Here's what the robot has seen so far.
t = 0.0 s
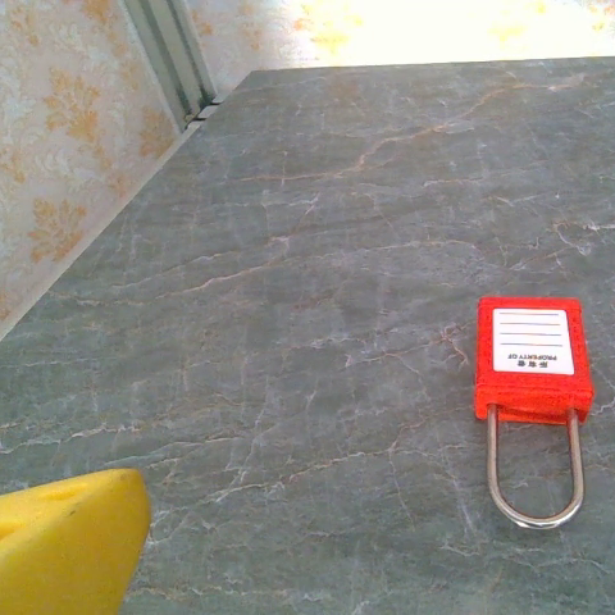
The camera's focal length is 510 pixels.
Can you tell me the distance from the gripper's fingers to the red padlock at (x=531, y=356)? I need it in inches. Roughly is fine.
About 4 inches
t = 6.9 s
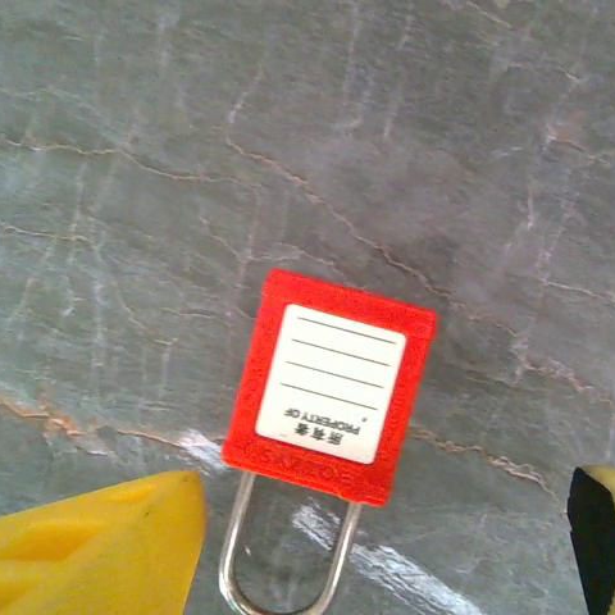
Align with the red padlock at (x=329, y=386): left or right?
Left
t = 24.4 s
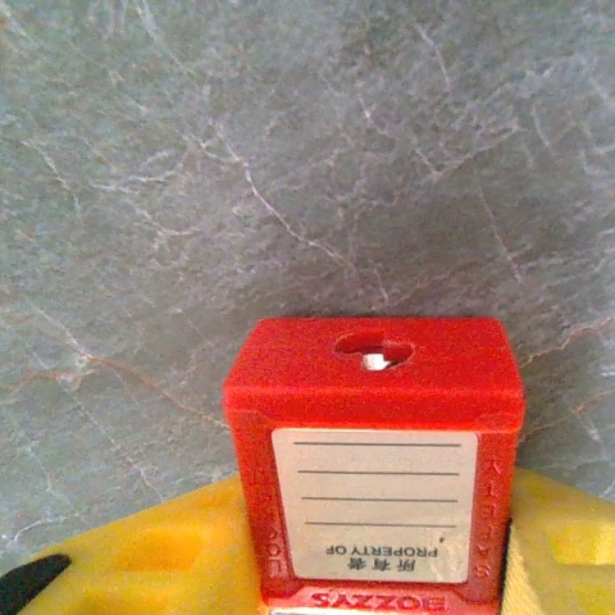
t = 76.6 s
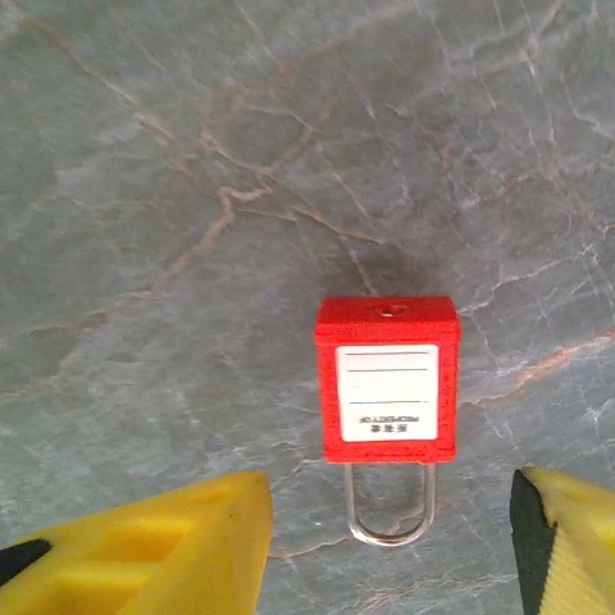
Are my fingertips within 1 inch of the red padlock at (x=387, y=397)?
No
